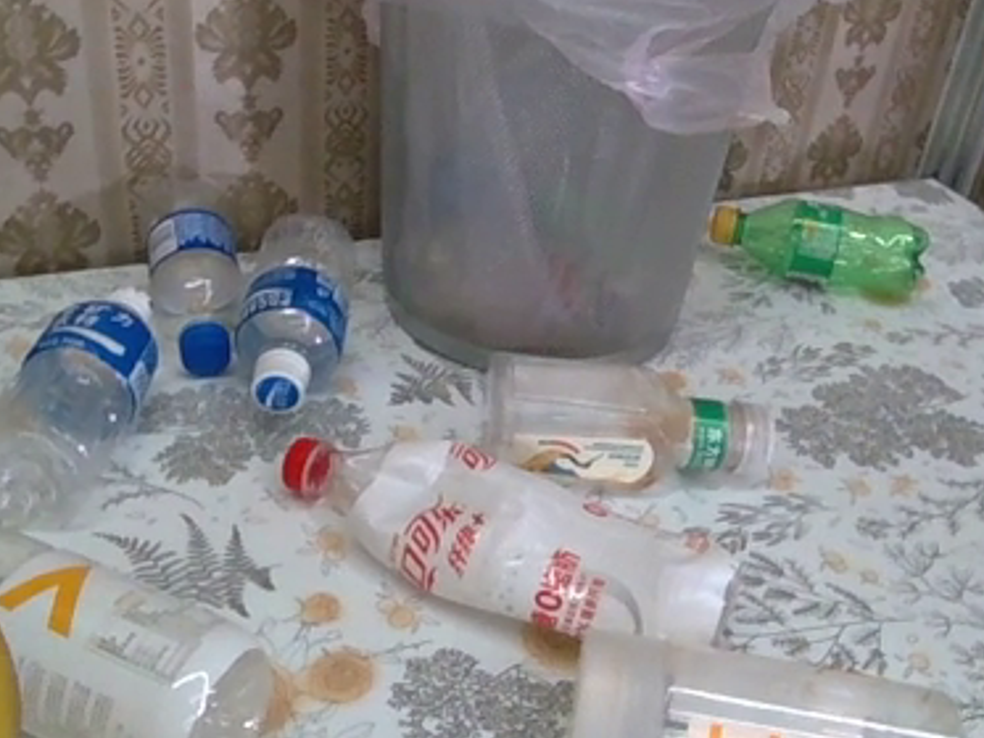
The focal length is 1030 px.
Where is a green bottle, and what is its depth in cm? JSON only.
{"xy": [808, 241], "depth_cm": 77.6}
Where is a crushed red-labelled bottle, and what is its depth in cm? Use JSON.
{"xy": [481, 531], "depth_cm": 48.4}
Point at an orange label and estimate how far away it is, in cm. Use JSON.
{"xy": [59, 581], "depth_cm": 40.1}
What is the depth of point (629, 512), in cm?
56.4
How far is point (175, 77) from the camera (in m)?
0.690
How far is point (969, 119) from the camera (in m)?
1.023
